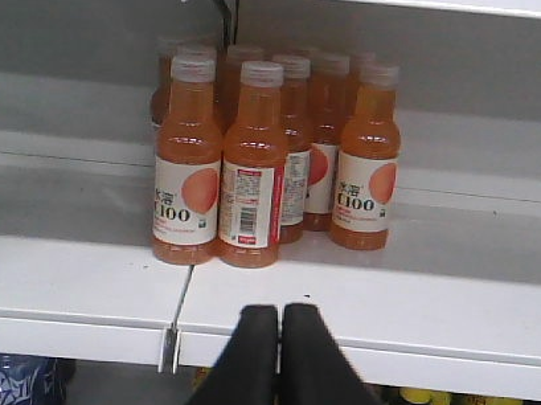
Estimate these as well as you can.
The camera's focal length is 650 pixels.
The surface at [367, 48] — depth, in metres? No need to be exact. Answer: 0.81 metres
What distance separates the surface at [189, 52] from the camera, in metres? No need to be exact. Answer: 0.60 metres
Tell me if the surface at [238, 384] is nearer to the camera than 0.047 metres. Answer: No
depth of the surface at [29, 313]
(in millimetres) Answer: 546 millimetres
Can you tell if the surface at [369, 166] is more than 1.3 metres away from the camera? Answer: No
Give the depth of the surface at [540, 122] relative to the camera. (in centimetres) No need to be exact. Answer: 83 centimetres
